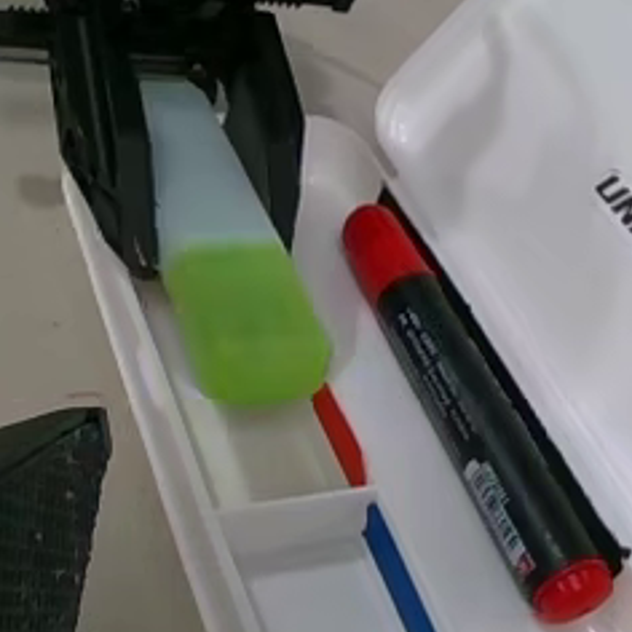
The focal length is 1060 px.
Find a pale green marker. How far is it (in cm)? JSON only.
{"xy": [253, 336], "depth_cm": 22.9}
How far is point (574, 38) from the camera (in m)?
0.27
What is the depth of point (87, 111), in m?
0.24
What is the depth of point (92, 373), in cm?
23.2
